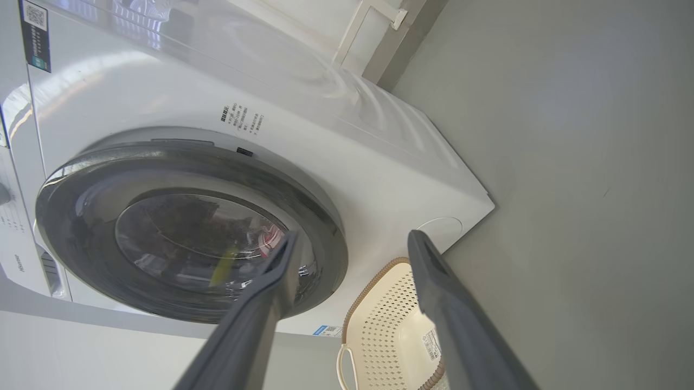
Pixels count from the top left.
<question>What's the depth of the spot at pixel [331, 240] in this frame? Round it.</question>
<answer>0.40 metres.</answer>
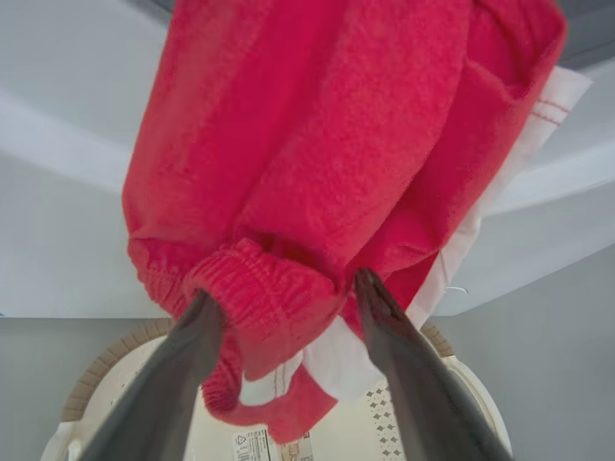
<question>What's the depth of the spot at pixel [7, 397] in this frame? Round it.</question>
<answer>0.27 metres.</answer>
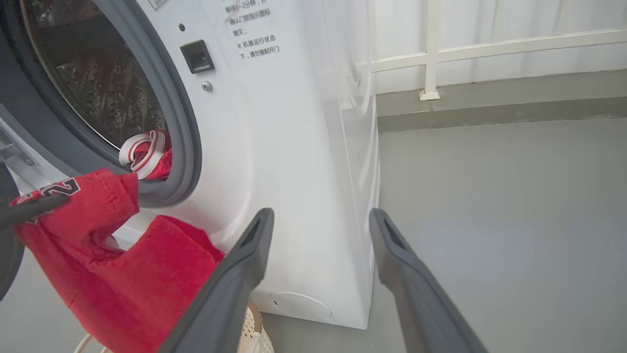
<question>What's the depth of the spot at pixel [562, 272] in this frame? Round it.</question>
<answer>0.40 metres.</answer>
